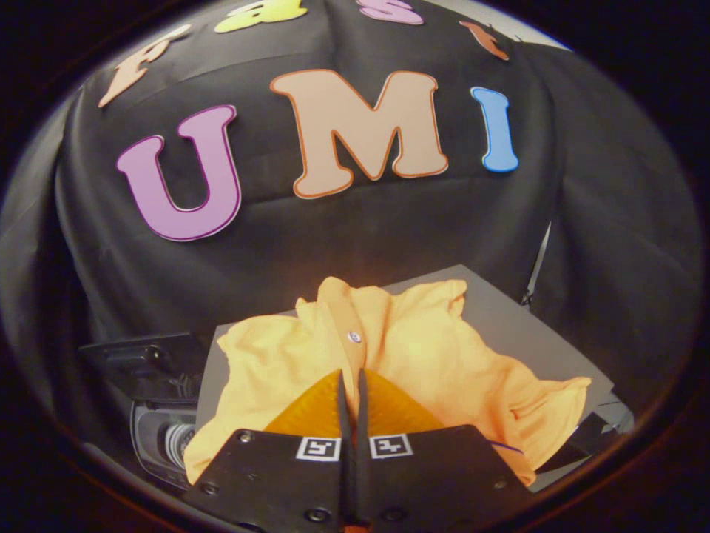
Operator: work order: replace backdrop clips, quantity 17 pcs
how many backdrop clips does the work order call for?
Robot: 17 pcs
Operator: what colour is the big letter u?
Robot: the letter u is purple.
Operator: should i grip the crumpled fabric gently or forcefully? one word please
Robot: gently
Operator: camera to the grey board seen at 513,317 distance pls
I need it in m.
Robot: 0.221
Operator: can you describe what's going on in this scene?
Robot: a gripper with two fingers is reaching toward a crumpled piece of clothing lying on a flat board. behind it hangs a dark cloth decorated with big colourful letters.
